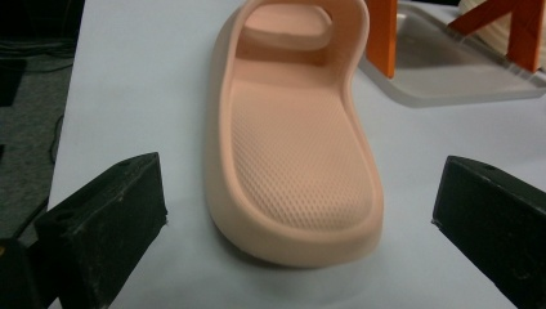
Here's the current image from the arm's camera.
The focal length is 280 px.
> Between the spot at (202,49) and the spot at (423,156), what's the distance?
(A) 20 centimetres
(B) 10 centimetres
A
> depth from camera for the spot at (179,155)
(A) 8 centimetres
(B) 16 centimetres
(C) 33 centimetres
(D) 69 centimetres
B
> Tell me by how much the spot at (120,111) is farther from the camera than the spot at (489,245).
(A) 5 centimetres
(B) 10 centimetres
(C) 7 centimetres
B
